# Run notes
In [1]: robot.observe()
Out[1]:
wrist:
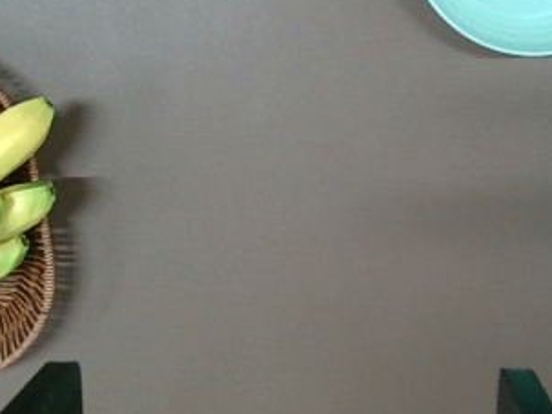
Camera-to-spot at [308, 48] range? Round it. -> approx. 56 cm
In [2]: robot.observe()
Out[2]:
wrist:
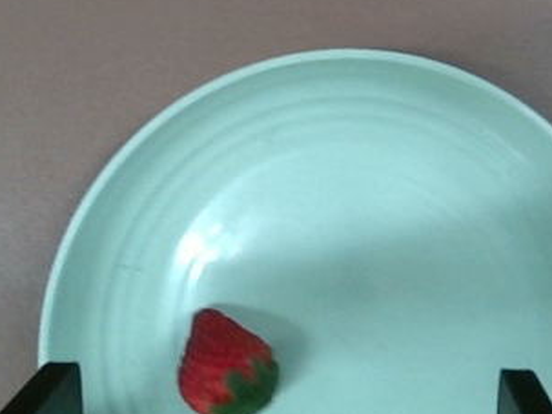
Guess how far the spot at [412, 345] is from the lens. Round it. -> approx. 25 cm
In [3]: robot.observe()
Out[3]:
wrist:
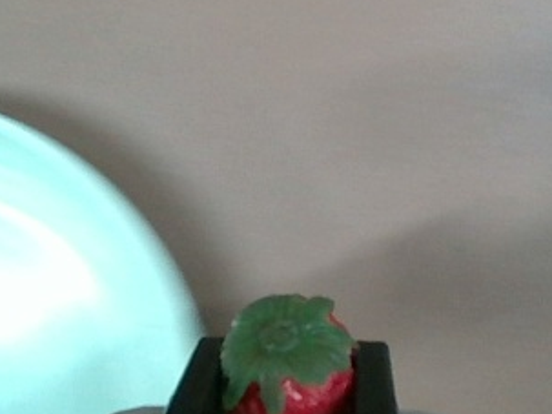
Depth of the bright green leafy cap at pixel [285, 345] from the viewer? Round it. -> approx. 14 cm
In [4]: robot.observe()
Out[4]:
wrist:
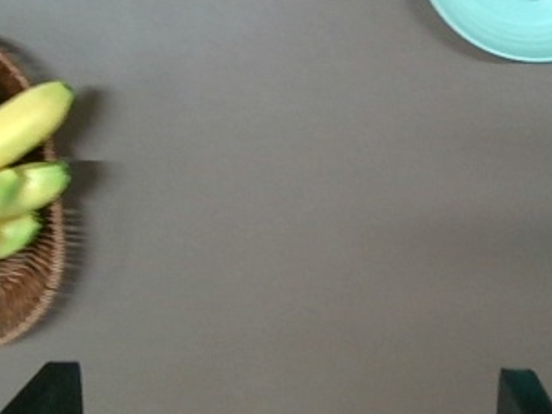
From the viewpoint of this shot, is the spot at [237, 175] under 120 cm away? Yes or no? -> yes
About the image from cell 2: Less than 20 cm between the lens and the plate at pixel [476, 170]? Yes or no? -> no
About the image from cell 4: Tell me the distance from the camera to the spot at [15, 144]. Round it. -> approx. 55 cm
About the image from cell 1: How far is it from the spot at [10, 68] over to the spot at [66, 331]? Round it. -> approx. 23 cm
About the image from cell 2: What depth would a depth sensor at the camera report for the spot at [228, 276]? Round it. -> approx. 25 cm
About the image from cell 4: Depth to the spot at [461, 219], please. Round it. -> approx. 60 cm
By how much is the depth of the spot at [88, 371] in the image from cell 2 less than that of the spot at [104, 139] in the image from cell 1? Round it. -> 34 cm
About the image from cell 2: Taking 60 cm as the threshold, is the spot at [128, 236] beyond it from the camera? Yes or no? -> no
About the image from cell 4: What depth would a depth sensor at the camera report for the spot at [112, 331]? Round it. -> approx. 65 cm
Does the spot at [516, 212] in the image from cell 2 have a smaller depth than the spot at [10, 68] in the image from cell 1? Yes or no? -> yes
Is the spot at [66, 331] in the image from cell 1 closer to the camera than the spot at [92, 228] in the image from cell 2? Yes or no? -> no
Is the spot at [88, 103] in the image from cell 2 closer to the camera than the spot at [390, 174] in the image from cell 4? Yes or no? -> yes
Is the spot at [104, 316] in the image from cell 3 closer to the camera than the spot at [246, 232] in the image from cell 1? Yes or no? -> yes
